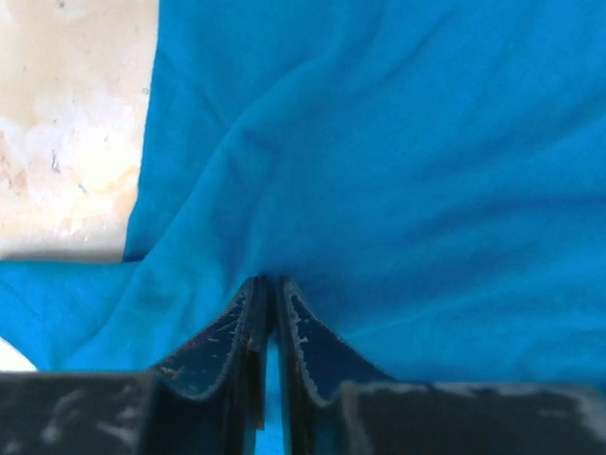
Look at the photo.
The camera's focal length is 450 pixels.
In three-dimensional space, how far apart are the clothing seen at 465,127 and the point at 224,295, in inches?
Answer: about 3.6 in
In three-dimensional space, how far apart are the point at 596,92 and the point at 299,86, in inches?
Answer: about 3.3 in
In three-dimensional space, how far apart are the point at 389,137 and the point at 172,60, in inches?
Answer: about 2.7 in
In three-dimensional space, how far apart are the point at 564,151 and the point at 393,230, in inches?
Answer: about 2.1 in
